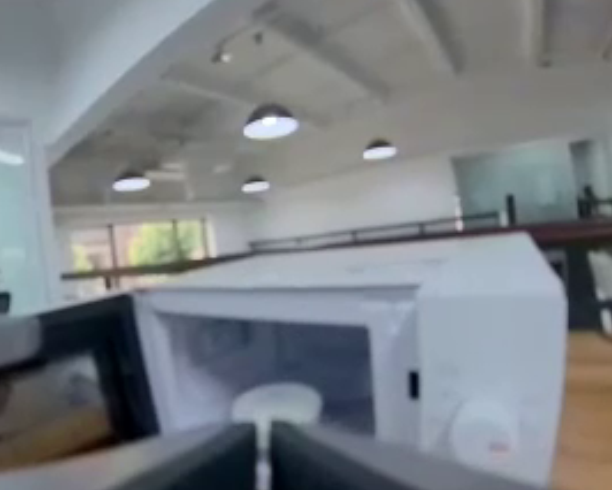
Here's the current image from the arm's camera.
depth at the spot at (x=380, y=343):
0.24 m
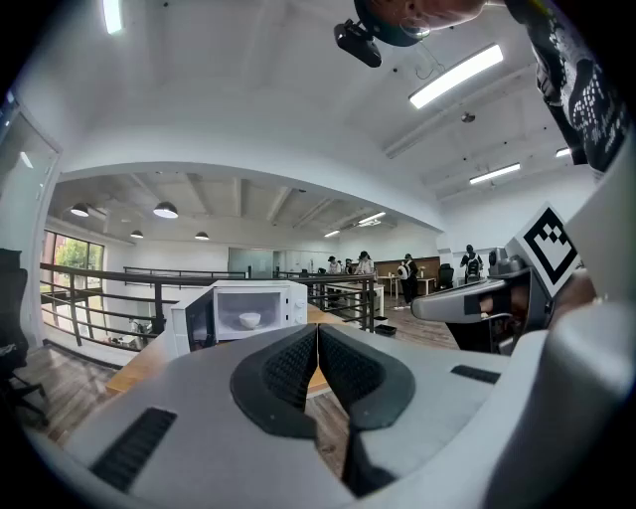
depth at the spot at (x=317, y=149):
1.85 m
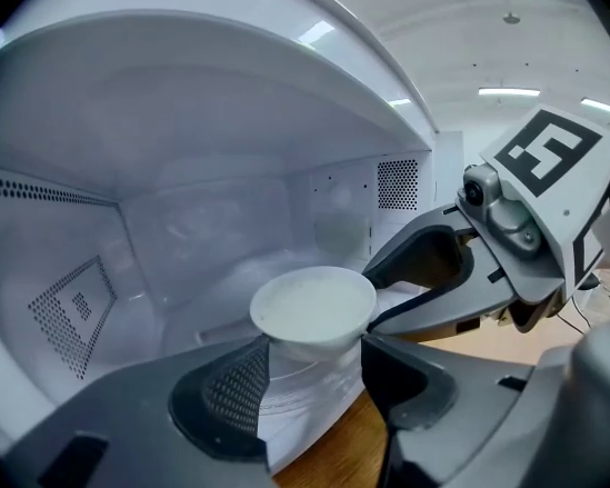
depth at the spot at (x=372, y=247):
0.22 m
